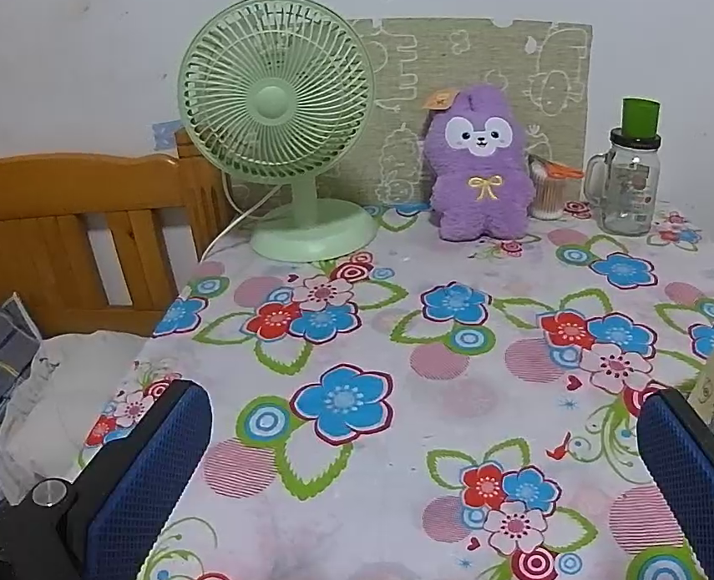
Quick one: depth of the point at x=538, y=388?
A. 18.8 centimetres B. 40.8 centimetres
B
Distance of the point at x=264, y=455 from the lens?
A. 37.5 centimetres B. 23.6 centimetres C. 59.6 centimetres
A
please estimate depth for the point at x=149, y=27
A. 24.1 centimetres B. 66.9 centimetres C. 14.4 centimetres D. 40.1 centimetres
B
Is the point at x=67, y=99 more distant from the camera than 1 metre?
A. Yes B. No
B
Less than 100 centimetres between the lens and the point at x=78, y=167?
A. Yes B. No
A
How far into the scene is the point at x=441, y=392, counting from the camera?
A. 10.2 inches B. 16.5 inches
B
